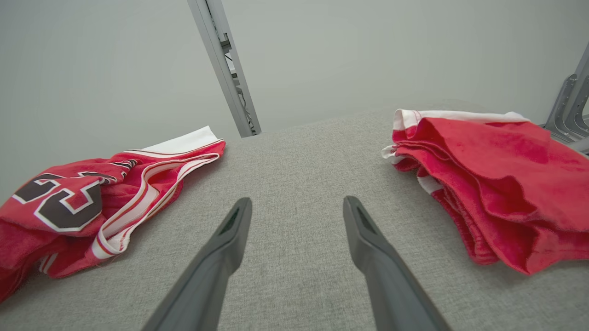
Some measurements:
How far into the scene is the garment near x=92, y=202, counting from the camera?
The depth is 19.2 cm.
How far into the scene is point x=239, y=101, counting from the camera?
The depth is 63.3 cm.
How far into the scene is point x=173, y=173, counting from the camera?
The depth is 27.2 cm.
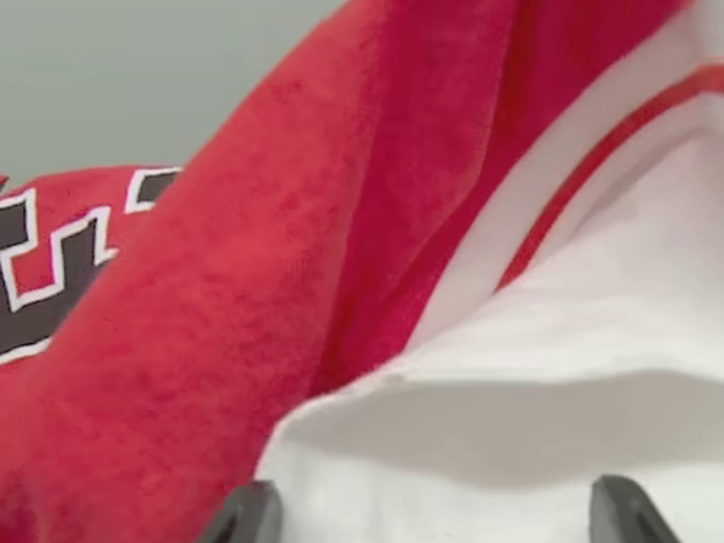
How far into the scene is the garment near x=96, y=390, counting from the camera?
The depth is 11.9 cm.
How far into the scene is point x=302, y=485, counting from the camera?
The depth is 10.3 cm.
How far into the scene is point x=519, y=176, counting from the camera?
The depth is 13.5 cm.
